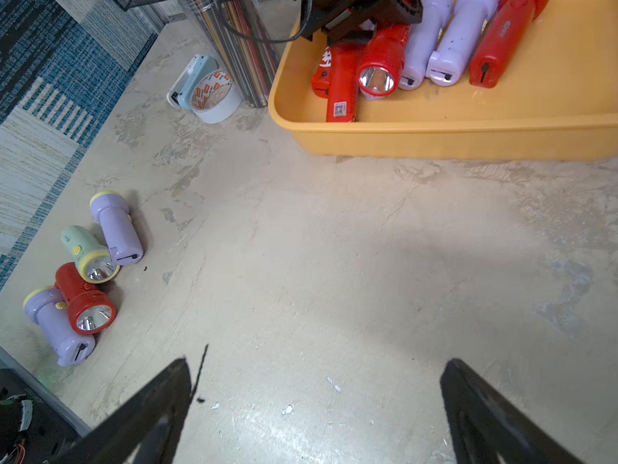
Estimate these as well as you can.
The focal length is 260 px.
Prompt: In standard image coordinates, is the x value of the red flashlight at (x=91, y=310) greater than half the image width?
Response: no

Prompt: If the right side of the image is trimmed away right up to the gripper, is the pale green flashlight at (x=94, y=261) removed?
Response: no

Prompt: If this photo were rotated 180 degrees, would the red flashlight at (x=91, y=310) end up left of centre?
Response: no

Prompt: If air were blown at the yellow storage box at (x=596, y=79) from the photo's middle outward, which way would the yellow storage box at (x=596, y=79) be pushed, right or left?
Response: right

